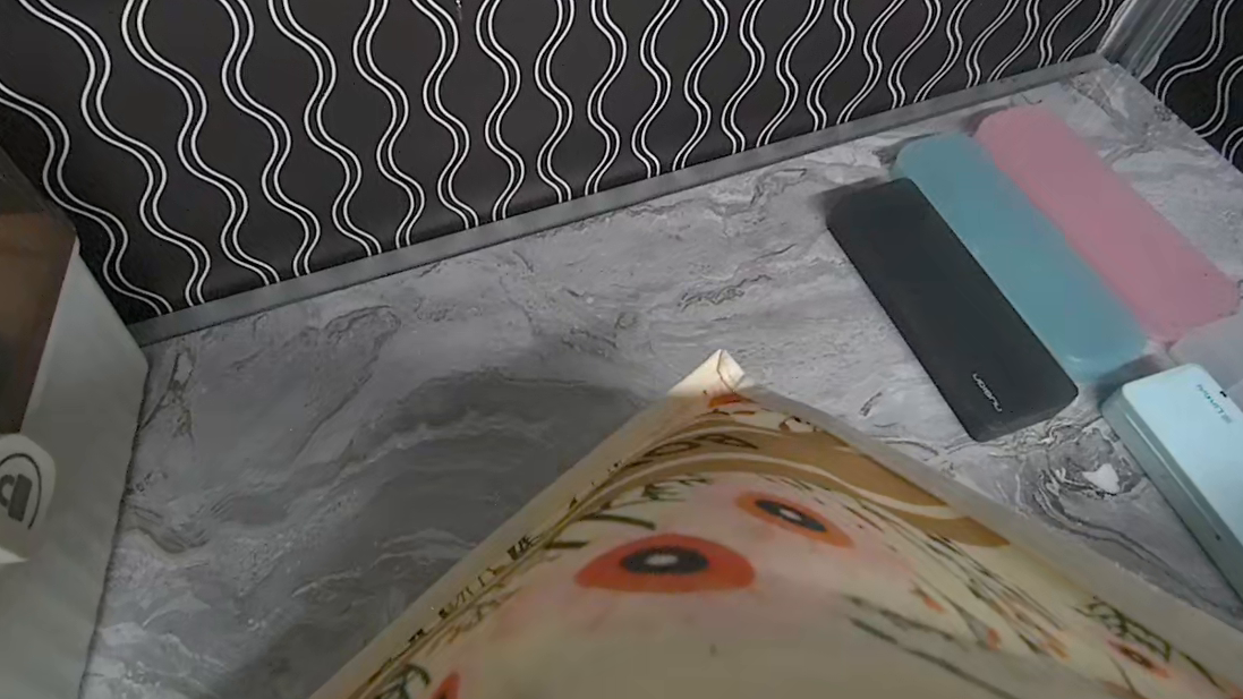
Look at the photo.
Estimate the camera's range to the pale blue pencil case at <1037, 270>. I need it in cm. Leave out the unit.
56.3
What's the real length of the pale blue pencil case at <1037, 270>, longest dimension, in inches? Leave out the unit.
8.7
